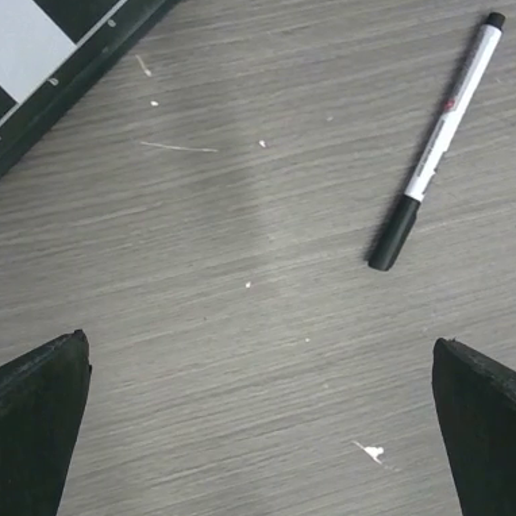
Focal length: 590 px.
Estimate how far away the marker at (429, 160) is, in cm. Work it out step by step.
Actual span: about 14.1 cm
Edges: (377, 270), (500, 14)
Apparent span = sqrt((500 - 377)^2 + (270 - 14)^2) = 284 px
Depth = focal length * actual span / apparent span = 590 * 14.1 / 284 = 29.3 cm
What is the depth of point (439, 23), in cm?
29.2
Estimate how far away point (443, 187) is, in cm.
31.2
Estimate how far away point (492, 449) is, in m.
0.110
